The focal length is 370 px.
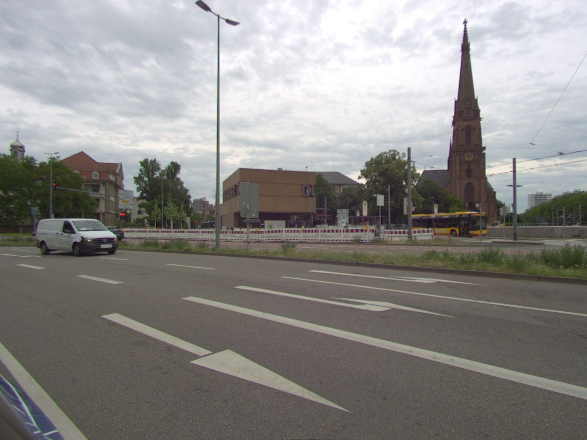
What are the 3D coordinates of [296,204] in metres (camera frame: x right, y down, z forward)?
(0.42, -1.74, 42.52)

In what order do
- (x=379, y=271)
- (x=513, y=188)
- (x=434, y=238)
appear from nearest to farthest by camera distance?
(x=379, y=271) → (x=434, y=238) → (x=513, y=188)

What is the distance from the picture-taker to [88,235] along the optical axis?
19102 mm

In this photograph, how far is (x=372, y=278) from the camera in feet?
30.0

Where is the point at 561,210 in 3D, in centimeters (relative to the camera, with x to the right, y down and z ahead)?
(2790, -97, 3681)

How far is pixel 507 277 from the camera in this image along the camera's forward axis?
28.2ft

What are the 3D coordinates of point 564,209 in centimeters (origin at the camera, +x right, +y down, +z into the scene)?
(2814, -110, 3670)

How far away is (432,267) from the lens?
10398mm

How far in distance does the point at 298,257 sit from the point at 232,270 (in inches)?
129

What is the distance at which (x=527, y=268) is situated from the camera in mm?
9165

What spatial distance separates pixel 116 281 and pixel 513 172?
3267 centimetres

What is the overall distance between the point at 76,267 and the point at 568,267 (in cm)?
1632

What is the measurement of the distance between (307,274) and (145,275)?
4.99 meters

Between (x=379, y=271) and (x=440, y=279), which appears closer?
(x=440, y=279)

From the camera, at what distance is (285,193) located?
42.1 metres

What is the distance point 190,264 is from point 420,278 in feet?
28.3

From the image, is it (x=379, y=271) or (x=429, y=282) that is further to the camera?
(x=379, y=271)

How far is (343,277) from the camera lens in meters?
9.53

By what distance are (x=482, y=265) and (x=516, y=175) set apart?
26045mm

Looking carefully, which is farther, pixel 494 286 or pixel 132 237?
pixel 132 237

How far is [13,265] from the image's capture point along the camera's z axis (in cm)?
1548

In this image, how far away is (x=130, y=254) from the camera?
20.1m

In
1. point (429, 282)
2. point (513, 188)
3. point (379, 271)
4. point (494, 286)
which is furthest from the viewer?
point (513, 188)
